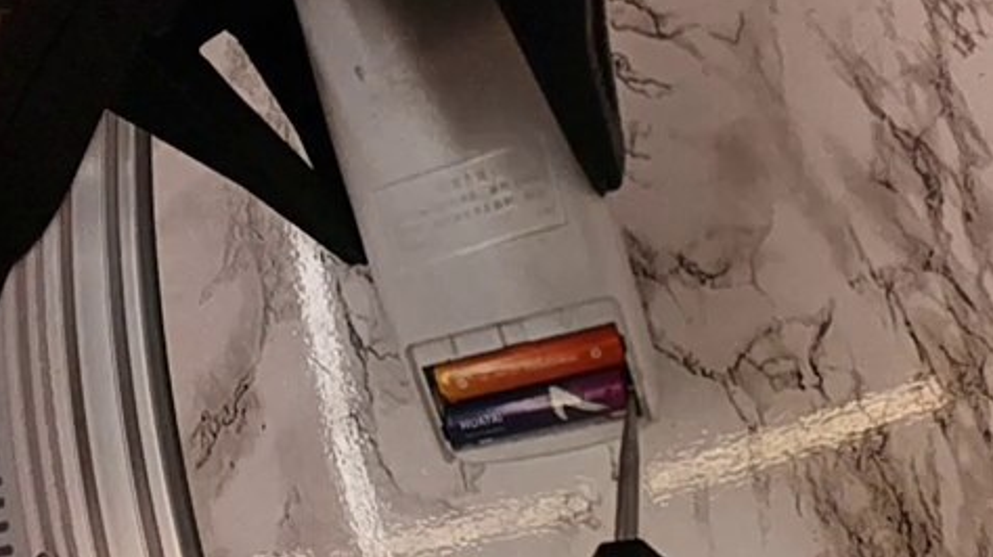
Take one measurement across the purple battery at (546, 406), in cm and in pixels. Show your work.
True size ≈ 4.2 cm
Endpoints: (444, 430), (625, 388)
Size in pixels = √((625 − 444)² + (430 − 388)²) = 186 px
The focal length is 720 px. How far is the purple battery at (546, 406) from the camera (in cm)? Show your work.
Depth = focal length × true size ÷ size in pixels = 720 × 4.2 ÷ 186 = 16.3 cm
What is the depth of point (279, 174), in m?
0.131
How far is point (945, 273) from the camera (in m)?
0.254
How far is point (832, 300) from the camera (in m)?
0.253
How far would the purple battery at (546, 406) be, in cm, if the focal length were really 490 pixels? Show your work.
Depth = focal length × true size ÷ size in pixels = 490 × 4.2 ÷ 186 = 11.1 cm
